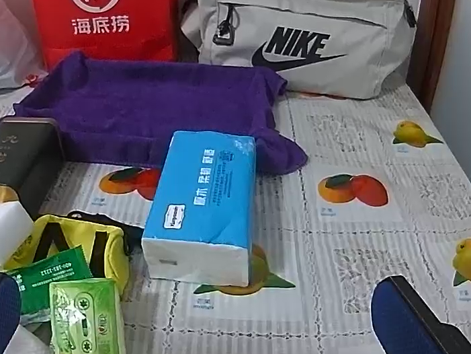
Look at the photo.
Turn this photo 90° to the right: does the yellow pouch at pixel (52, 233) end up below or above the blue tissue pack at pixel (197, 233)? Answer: Above.
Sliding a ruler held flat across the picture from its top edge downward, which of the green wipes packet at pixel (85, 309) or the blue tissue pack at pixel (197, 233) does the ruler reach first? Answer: The blue tissue pack.
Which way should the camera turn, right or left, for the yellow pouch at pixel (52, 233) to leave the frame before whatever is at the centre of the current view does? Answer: Right.
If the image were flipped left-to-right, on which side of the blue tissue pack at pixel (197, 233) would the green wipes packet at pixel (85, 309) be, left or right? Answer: Right.
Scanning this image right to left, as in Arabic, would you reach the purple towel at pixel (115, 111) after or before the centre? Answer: After.
